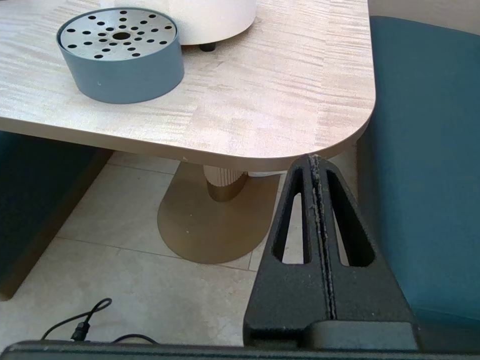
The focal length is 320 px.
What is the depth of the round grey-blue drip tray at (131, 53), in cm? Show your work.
Physical span ≈ 11.2 cm
Endpoints: (67, 65), (180, 45)
Apparent span = √((180 - 67)² + (65 - 45)²) = 115 px
Depth = focal length × physical span / apparent span = 320 × 11.2 / 115 = 31.2 cm
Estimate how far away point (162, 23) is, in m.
0.358
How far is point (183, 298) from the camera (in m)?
0.889
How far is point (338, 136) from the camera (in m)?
0.342
